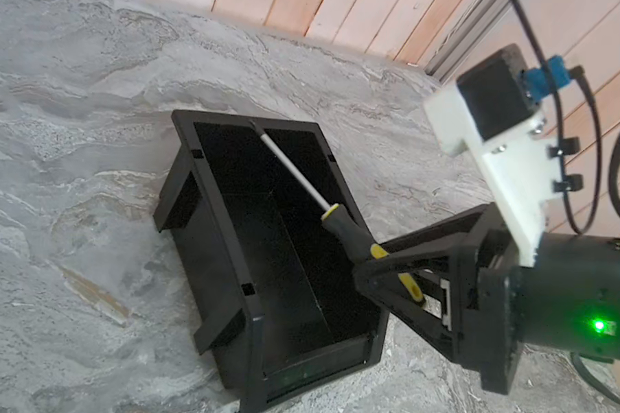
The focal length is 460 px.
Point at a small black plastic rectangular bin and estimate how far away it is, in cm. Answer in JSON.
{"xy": [291, 328], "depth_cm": 35.2}
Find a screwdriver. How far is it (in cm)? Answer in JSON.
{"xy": [360, 245], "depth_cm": 28.4}
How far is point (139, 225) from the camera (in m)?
0.323
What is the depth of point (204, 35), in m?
0.469
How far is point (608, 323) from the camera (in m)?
0.206
